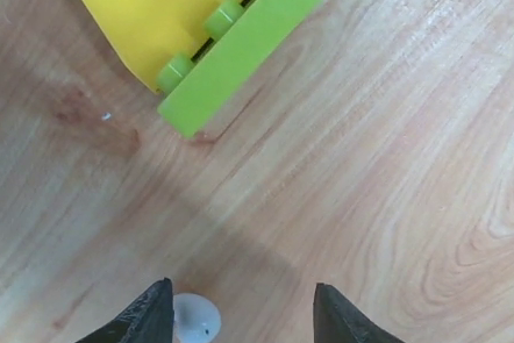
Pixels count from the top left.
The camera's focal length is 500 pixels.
- Does the end effector have to travel left to line up with the yellow block? True or false?
- true
- Does the end effector have to travel left to line up with the white earbud? True or false?
- true
- What is the projected distance from the fingertips to the yellow block along the approach direction? Roughly is fine.
- 32 millimeters
